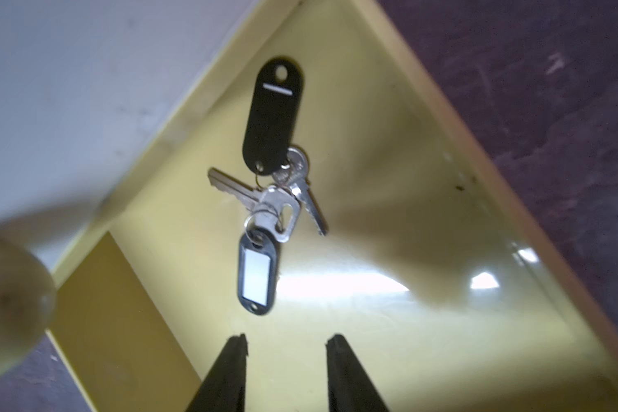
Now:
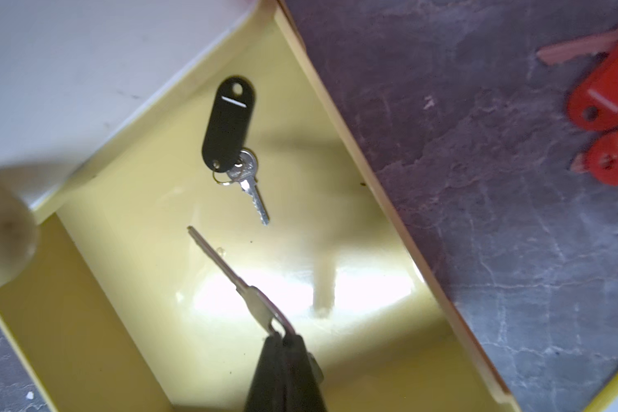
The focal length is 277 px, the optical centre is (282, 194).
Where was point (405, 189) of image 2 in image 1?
[519, 191]
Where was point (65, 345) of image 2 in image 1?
[124, 376]
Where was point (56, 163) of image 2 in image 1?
[71, 205]
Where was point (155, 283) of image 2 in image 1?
[208, 307]
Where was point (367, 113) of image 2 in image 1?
[455, 92]
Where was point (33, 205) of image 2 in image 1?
[65, 248]
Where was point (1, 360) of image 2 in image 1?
hidden
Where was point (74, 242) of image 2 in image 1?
[130, 265]
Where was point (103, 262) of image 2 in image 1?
[157, 285]
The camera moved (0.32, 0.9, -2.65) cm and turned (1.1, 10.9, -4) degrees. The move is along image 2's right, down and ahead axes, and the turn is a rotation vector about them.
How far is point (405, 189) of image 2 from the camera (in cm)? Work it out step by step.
In image 1: (519, 191)
Lens distortion: small
Without the rotation = (519, 191) rotated by (-1.1, -10.9, 4) degrees = (439, 209)
Disparity in x = 439 - 405 = 34 px
Pixels from centre = 439 - 282 = 157 px
Depth = (focal length * move right - pixels from centre * move ahead) / disparity = (277 * 0.32 - 157 * (-2.65)) / 34 = (88.64 - (-416.05)) / 34 = 504.69 / 34 = 14.8 cm
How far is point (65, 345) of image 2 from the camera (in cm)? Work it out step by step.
In image 1: (124, 376)
Lens distortion: small, but non-square pixels can throw off triangulation
Depth by eye ~ 15.8 cm
